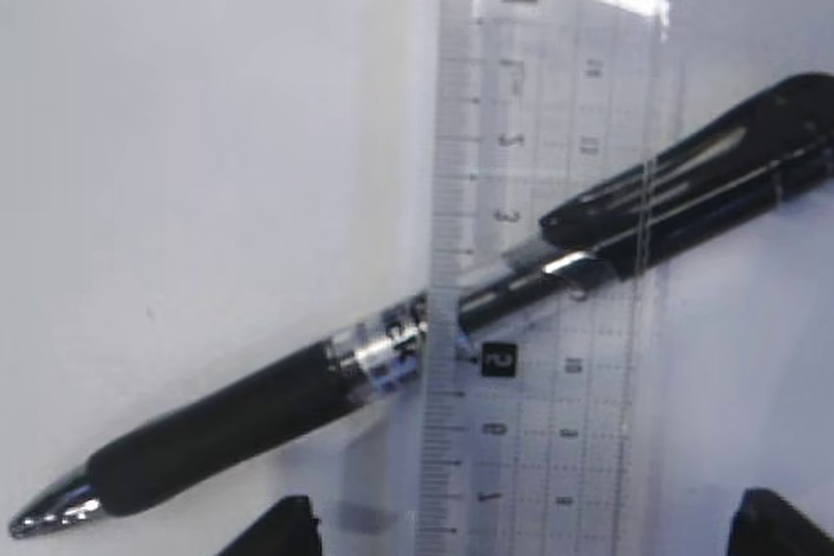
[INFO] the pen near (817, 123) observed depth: 11.7 cm
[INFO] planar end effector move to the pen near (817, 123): Right 4.3 cm; up 5.3 cm
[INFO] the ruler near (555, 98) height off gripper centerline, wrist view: Up 5.6 cm
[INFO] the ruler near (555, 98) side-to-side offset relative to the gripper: Right 0.6 cm
